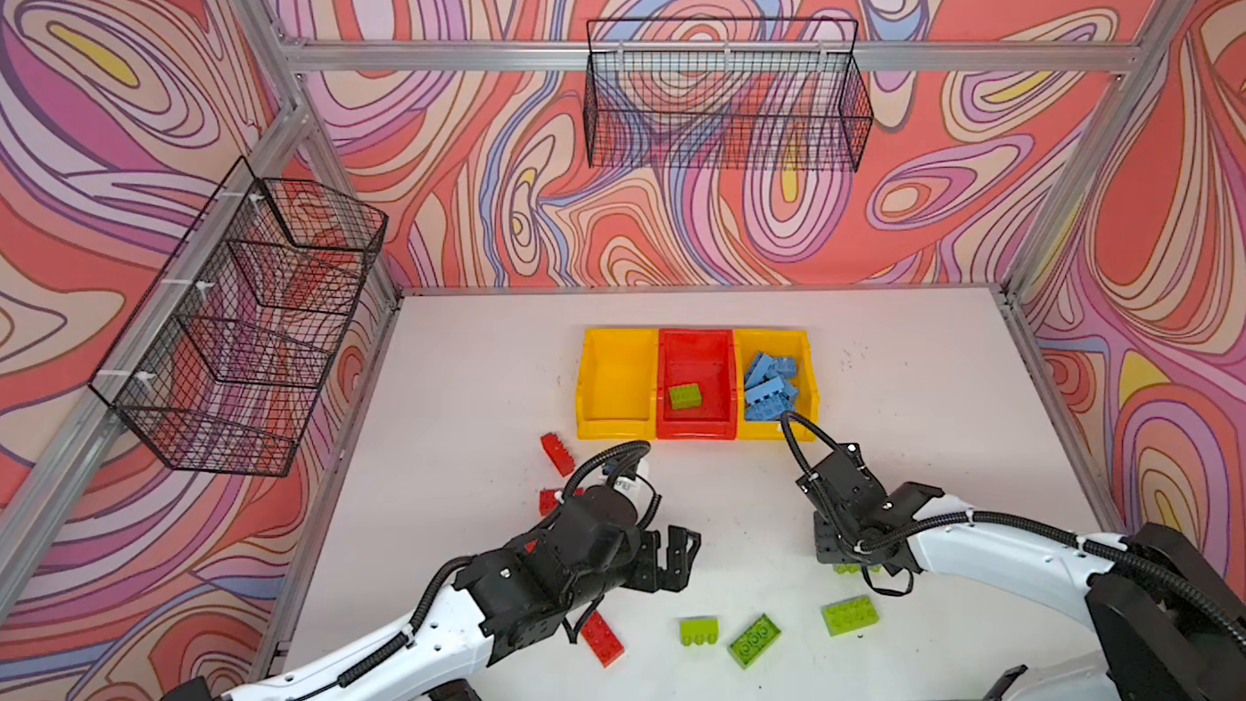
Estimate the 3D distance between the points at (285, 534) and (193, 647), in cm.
20.9
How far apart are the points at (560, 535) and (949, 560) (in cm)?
35.4
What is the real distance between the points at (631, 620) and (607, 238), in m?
0.667
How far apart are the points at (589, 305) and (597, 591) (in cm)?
71.8
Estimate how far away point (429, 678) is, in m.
0.509
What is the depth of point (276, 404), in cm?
76.9
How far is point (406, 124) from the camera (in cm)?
102.6
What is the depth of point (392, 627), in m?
0.505
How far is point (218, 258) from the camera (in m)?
0.748
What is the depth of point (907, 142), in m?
1.059
